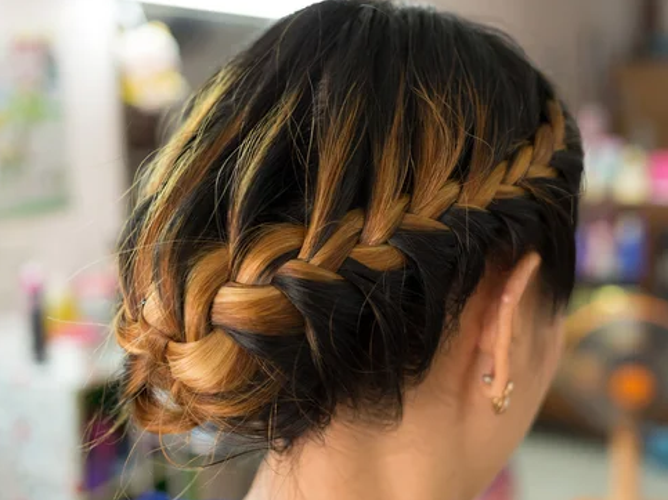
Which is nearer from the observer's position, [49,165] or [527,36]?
[49,165]

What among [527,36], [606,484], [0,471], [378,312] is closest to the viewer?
[378,312]

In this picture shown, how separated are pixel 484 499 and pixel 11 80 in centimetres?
116

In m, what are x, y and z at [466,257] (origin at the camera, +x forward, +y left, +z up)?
(0.54, -0.09, -0.01)

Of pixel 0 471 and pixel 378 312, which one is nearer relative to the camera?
pixel 378 312

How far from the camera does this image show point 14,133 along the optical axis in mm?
1382

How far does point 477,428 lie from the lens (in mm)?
634

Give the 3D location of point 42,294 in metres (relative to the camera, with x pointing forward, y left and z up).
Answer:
(1.34, 0.49, -0.08)

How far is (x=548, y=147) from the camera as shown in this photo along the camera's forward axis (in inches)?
23.9

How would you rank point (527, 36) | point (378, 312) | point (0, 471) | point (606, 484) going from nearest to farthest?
1. point (378, 312)
2. point (0, 471)
3. point (606, 484)
4. point (527, 36)

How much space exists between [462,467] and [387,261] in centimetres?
22

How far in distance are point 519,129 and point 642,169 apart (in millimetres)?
2273

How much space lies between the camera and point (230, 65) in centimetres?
62

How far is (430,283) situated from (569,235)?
0.16m

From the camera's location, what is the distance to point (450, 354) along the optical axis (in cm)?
60

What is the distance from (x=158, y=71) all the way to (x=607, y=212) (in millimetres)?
1644

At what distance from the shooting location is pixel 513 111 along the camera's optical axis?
1.91ft

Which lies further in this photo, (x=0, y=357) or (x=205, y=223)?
(x=0, y=357)

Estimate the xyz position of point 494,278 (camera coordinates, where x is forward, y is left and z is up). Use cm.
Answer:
(59, -12, -2)

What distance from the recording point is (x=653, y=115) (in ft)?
13.4

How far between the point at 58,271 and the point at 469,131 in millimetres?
1122

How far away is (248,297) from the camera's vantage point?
50 centimetres

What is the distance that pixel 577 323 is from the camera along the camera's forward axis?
6.92 feet
